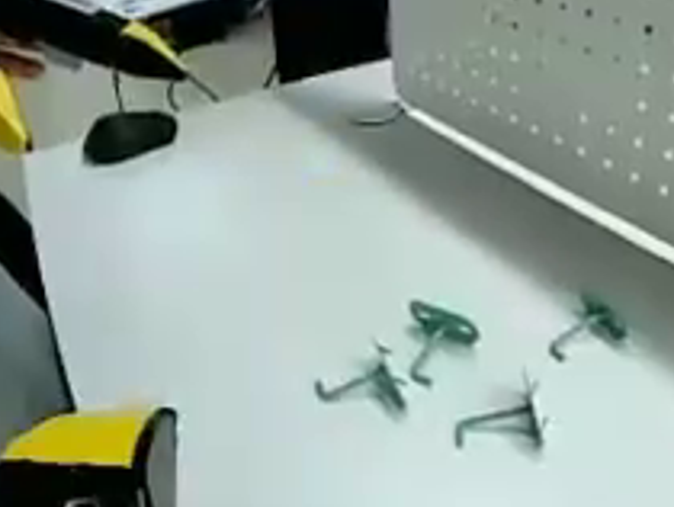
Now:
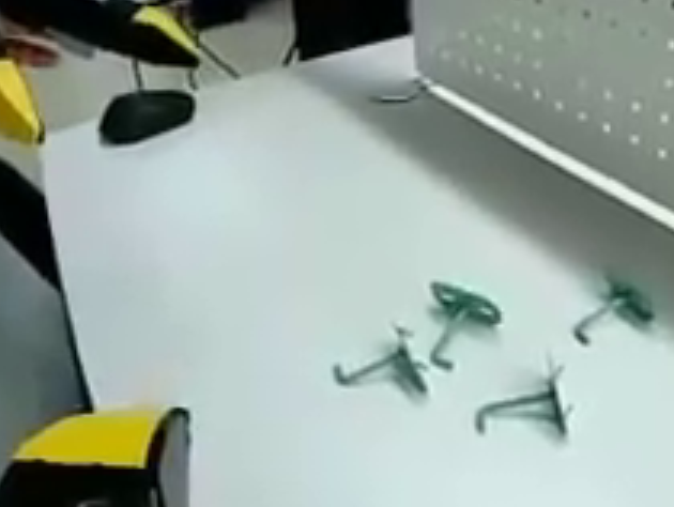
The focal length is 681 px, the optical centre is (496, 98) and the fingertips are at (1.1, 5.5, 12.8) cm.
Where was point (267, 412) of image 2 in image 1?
[252, 427]
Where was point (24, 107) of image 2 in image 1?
[12, 117]
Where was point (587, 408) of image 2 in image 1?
[563, 422]
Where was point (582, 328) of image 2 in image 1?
[557, 345]
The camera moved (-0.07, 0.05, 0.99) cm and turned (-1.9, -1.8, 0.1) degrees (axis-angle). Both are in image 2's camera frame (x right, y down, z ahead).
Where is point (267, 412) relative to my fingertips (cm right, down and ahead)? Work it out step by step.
Match in image 1: (252, 427)
Lens distortion: too large to triangulate
Depth ~ 29.9 cm
Right of the camera ~ -11.4 cm
Down from the camera ~ 15.6 cm
Offset = (right, down, depth) - fingertips = (-11.4, 15.6, 29.9) - (1.1, 5.5, 12.8) = (-12.5, 10.1, 17.1) cm
Would the fingertips close on that exact spot? no
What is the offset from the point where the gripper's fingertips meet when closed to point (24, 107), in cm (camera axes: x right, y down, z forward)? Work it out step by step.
Match in image 1: (12, 117)
Lens distortion: too large to triangulate
Depth ~ 23.4 cm
Right of the camera ~ -19.7 cm
Down from the camera ~ 0.4 cm
Offset = (right, down, depth) - fingertips = (-19.7, 0.4, 23.4) - (1.1, 5.5, 12.8) = (-20.8, -5.1, 10.6) cm
Would the fingertips close on that exact spot? no
